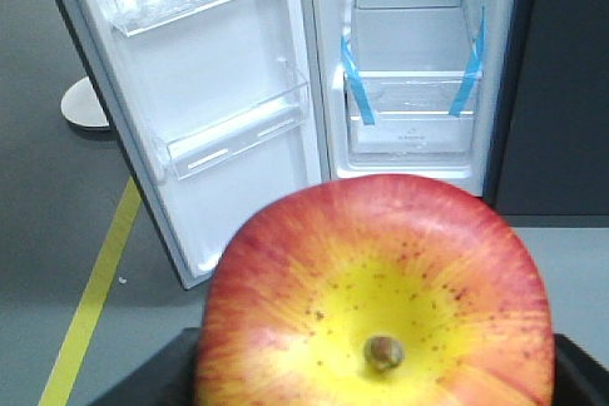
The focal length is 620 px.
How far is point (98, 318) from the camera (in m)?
1.34
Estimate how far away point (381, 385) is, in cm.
10.0
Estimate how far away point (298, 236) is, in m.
0.11
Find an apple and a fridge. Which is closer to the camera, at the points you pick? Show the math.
Apple: at (374, 384), depth ≈ 10.0 cm
Fridge: at (260, 70), depth ≈ 107.8 cm
Depths: 10.0 < 107.8
Closer to the camera: apple
